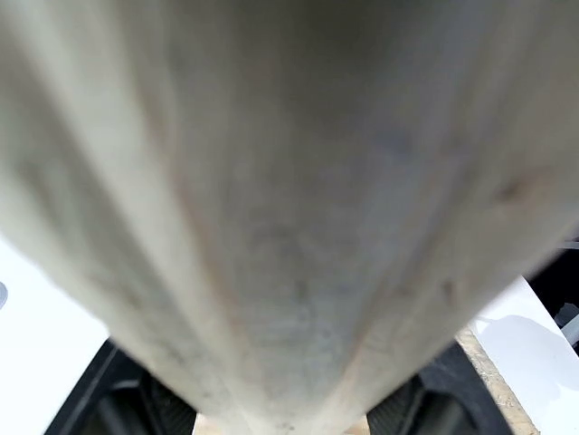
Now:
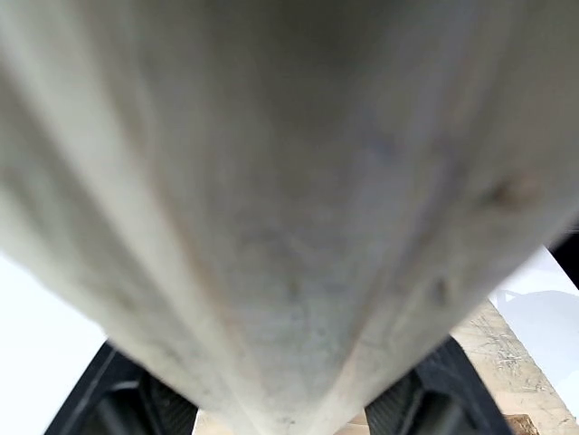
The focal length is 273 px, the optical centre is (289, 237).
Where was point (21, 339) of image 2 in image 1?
[54, 344]
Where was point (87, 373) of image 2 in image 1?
on the gripper
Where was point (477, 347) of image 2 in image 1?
hidden
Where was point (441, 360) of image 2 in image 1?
on the gripper
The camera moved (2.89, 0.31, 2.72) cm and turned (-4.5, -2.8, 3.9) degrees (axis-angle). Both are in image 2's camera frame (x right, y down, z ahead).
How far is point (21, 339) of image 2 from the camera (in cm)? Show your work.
Match in image 1: (54, 344)
Lens distortion: small
Without the rotation = (54, 344) rotated by (4.5, 2.8, -3.9) degrees = (89, 331)
Parallax in x = 89 − 21 = 68 px
Pixels from centre = 89 − 289 = -200 px
Depth = (focal length × move right − pixels from centre × move ahead) / parallax = (273 × 2.89 − (-200) × 2.72) / 68 = (788.97 − (-544)) / 68 = 1332.97 / 68 = 19.6 cm
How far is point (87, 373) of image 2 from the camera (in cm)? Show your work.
Match in image 1: it moves with the camera, so can't triangulate
Estimated depth ≈ 5.5 cm
